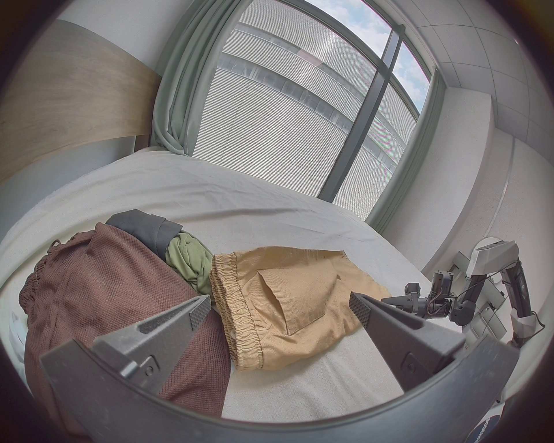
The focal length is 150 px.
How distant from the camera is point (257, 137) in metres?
1.054

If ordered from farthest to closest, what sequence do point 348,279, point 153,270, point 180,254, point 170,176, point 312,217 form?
point 312,217
point 170,176
point 348,279
point 180,254
point 153,270

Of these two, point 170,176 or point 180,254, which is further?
point 170,176

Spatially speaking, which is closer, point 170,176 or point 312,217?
point 170,176

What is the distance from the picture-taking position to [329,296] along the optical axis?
29.8 cm

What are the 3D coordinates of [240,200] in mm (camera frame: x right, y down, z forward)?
(-144, -85, 585)

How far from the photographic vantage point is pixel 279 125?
104.9cm

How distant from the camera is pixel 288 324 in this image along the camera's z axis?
18.5cm

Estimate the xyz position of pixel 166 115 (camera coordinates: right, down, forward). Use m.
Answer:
(-0.647, -0.627, 0.642)

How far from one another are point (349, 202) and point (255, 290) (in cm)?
166.5

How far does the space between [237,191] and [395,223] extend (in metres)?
2.099

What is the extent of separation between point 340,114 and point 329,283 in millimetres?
1469

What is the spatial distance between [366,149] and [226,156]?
1.354 meters

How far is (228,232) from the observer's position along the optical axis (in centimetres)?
38.5

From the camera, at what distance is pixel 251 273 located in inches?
9.31

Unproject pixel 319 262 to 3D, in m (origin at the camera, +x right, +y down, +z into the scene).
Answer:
(0.123, 0.116, 0.407)

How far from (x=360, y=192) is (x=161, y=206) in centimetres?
179.7

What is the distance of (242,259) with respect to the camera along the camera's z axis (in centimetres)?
21.9

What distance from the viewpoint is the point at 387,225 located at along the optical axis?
1.788 m

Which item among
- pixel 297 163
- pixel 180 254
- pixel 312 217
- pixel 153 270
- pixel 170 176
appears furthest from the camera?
pixel 297 163

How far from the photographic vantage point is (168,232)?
228mm

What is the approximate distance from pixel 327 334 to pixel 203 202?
1.542ft

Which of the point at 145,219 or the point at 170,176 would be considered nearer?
the point at 145,219
